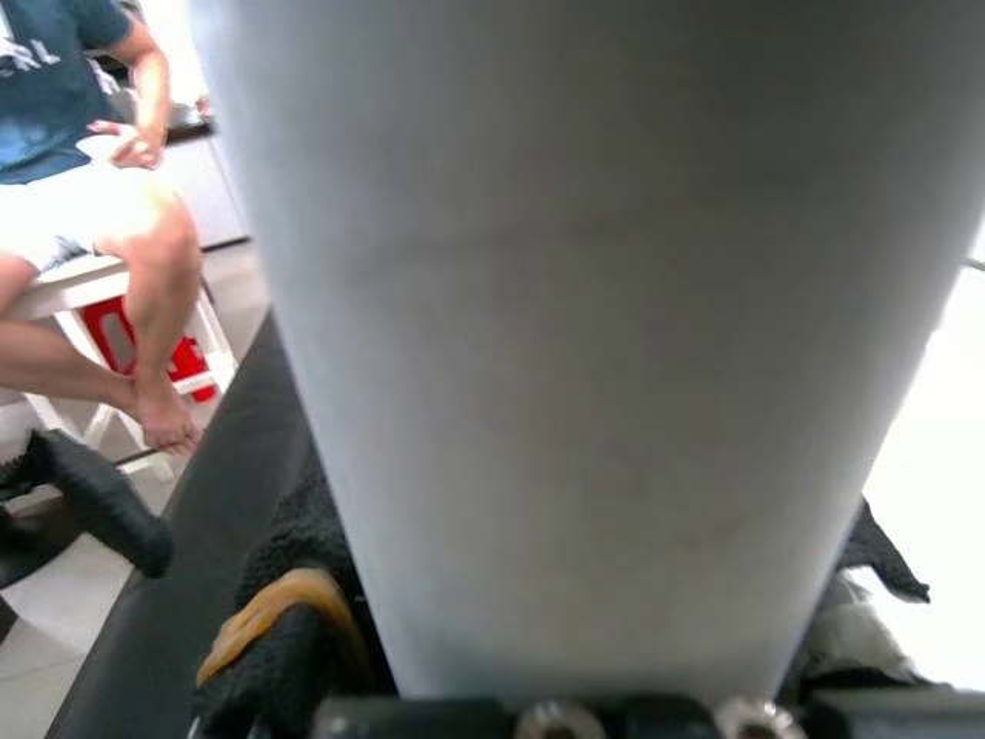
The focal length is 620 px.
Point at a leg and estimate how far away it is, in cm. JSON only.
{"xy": [601, 339], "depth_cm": 5.1}
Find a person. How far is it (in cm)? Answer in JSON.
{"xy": [76, 187], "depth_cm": 98.9}
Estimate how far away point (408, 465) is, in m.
0.061
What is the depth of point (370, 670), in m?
0.074
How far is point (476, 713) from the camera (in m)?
0.058
